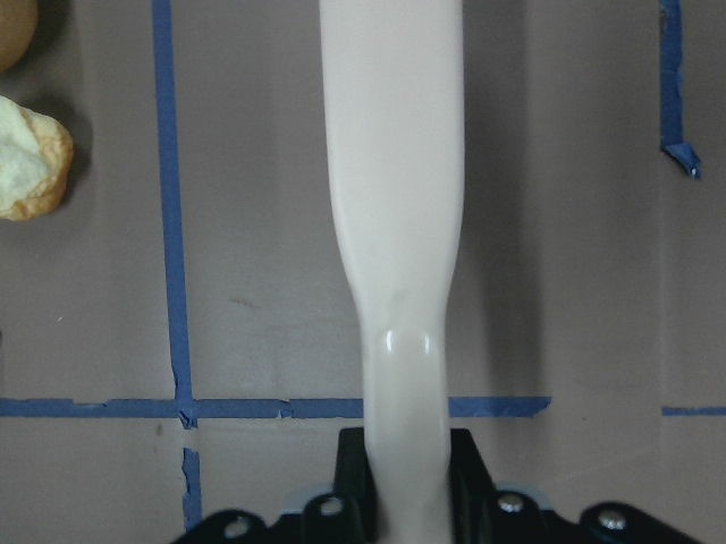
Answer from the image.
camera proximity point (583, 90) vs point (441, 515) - point (441, 515)
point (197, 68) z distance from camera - 27 centimeters
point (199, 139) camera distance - 27 centimeters
